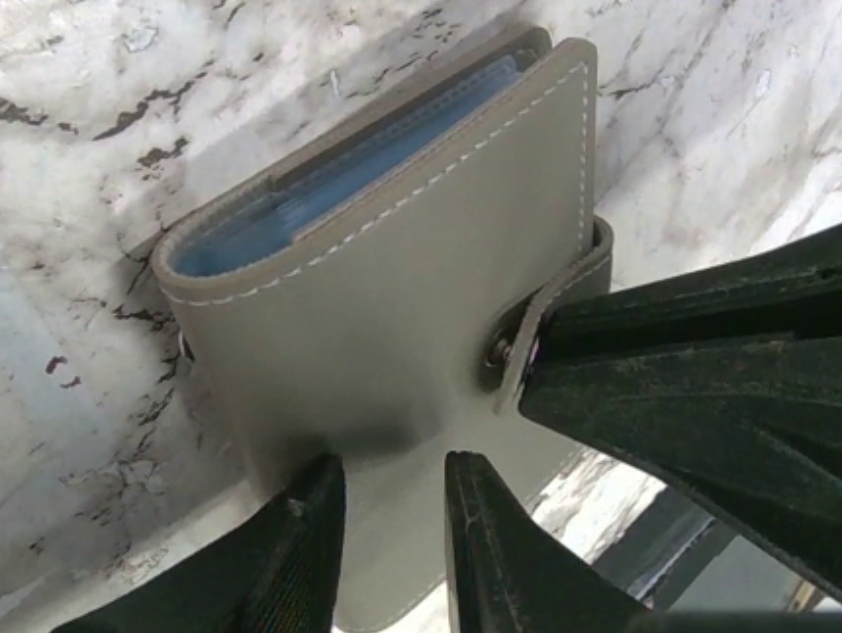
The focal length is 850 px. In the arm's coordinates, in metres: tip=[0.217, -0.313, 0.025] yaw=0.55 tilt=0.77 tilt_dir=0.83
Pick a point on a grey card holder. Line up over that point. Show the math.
Grey card holder: at (365, 275)
Spot straight below the gripper: (383, 462)
Offset right in the picture ≈ -0.005 m
Offset up in the picture ≈ 0.043 m
Picture right, in the arm's axes = (cos(yaw), sin(yaw)) = (cos(0.55), sin(0.55)) = (0.853, 0.523)
Picture up, in the arm's axes = (-sin(yaw), cos(yaw)) = (-0.523, 0.853)
Move = offset right × picture right + offset up × picture up = -0.005 × (0.853, 0.523) + 0.043 × (-0.523, 0.853) = (-0.027, 0.034) m
New position = tip + move = (0.217, -0.313) + (-0.027, 0.034) = (0.190, -0.279) m
Length of the move = √((-0.027)² + 0.034²) = 0.043 m
Already lined up (within 0.02 m)? 0.043 ≥ 0.02, so no
